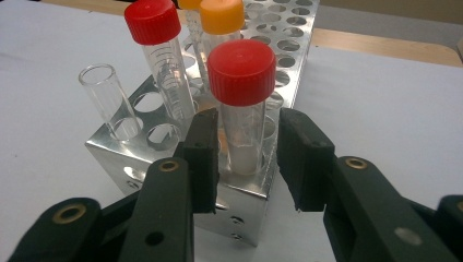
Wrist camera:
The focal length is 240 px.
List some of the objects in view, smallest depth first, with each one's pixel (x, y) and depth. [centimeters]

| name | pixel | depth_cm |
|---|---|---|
| clear glass test tube | [101, 82] | 10.2 |
| orange-capped plastic tube | [217, 16] | 10.6 |
| metal test tube rack | [286, 26] | 21.0 |

